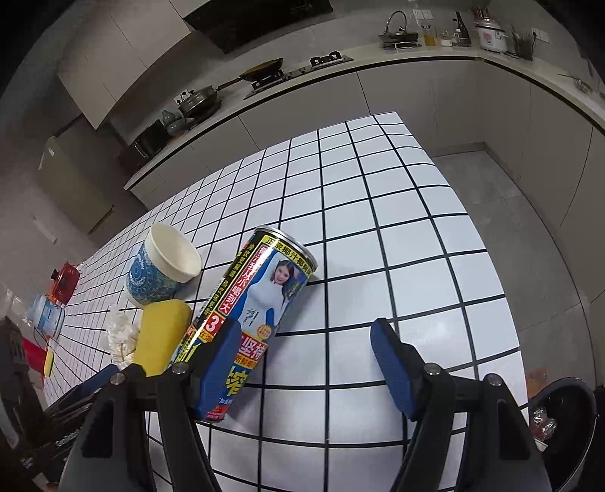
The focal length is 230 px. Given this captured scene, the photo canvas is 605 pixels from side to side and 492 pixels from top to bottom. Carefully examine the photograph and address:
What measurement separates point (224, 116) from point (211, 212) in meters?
1.319

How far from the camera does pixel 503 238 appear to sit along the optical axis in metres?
0.895

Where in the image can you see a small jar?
(47, 314)

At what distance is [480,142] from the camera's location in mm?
1194

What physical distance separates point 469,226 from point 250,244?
0.165 metres

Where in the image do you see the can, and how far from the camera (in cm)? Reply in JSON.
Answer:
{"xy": [265, 291], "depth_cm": 13.5}

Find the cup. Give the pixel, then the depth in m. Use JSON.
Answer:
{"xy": [162, 273], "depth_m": 0.196}

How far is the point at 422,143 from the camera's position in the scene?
51.94 inches

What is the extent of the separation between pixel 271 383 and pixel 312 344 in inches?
1.56

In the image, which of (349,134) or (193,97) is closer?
(349,134)

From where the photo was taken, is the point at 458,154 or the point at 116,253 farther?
the point at 458,154

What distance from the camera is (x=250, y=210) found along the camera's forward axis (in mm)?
269

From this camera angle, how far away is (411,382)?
0.068m

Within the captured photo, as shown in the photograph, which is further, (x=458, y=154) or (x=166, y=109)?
(x=166, y=109)

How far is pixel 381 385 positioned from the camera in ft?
0.381

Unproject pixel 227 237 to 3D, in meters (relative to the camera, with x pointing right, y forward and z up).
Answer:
(-0.089, 0.257, 0.027)

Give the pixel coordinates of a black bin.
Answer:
(560, 416)

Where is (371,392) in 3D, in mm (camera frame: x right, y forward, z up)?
(39, 116, -76)

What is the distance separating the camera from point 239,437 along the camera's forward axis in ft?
0.407

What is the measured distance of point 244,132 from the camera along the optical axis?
4.315 ft

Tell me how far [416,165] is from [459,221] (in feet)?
0.277
